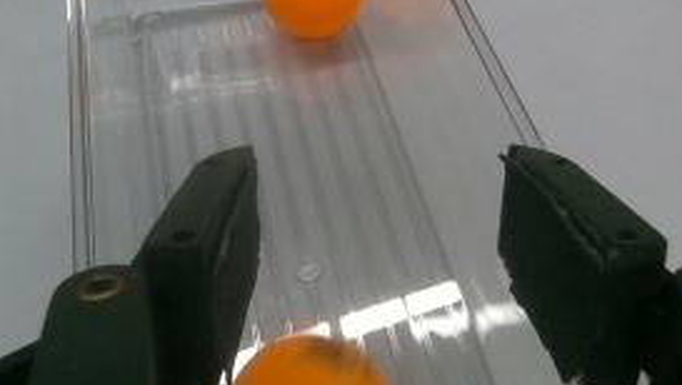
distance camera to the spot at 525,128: 8.2 inches.
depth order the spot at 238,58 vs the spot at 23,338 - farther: The spot at 238,58.
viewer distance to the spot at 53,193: 7.2 inches.
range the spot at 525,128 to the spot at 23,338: 7.3 inches.
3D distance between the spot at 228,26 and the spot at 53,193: 3.7 inches.
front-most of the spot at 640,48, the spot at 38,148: The spot at 38,148.
